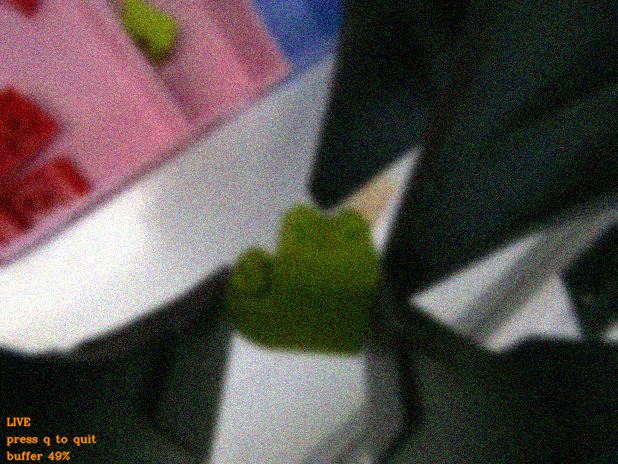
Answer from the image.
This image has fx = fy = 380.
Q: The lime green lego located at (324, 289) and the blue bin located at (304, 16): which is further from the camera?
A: The blue bin, it's more distant.
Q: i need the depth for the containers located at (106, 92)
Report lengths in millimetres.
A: Roughly 262 mm from the viewpoint.
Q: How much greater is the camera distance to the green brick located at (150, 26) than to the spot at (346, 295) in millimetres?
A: About 122 mm further away.
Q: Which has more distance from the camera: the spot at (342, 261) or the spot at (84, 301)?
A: The spot at (84, 301).
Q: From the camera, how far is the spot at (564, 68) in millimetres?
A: It's roughly 73 mm from the lens.
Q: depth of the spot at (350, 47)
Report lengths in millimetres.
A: It's 134 mm away.
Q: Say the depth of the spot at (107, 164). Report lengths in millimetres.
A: About 267 mm.
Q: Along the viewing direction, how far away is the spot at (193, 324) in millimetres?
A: I'd say 99 mm.
